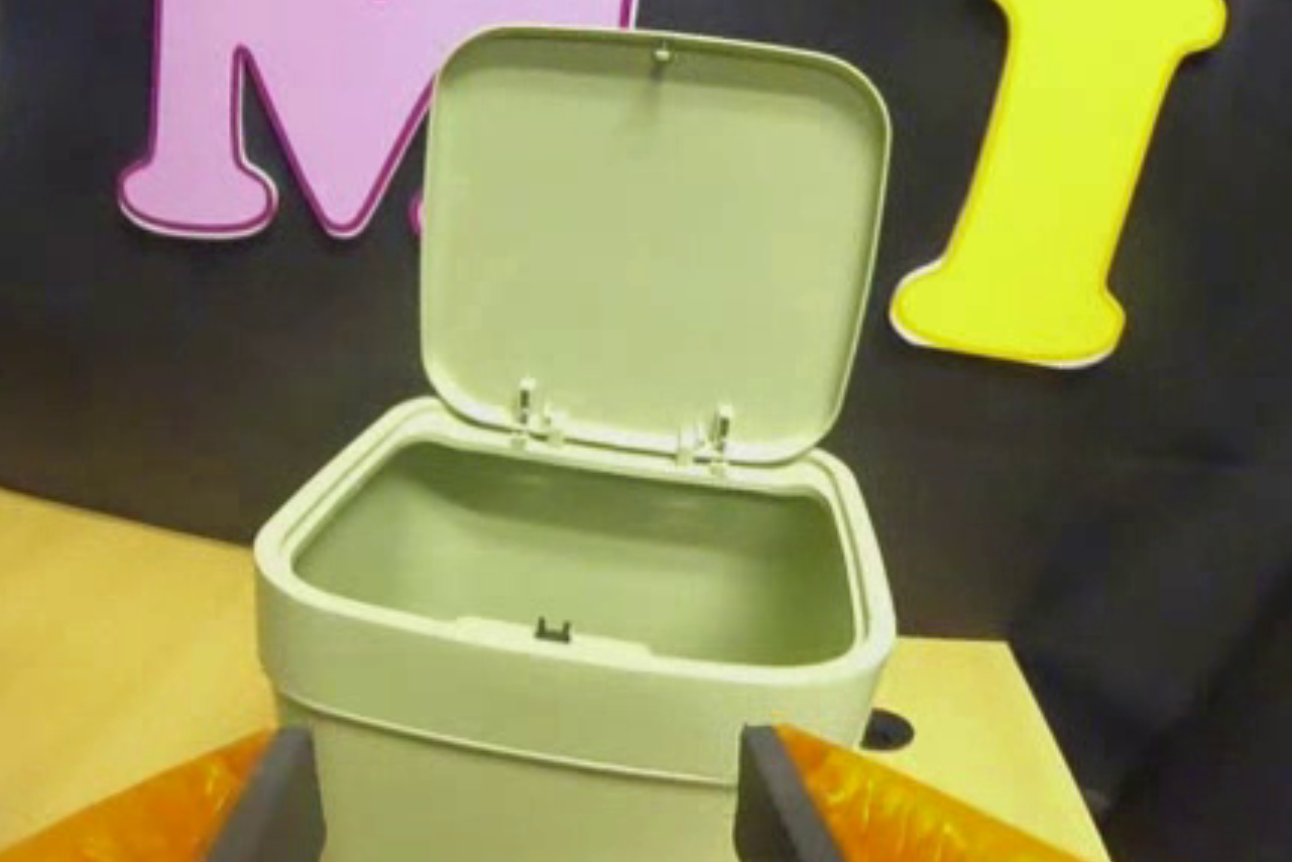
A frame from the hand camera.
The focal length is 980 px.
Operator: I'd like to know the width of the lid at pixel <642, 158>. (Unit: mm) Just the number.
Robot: 186
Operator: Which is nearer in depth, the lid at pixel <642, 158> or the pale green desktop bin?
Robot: lid
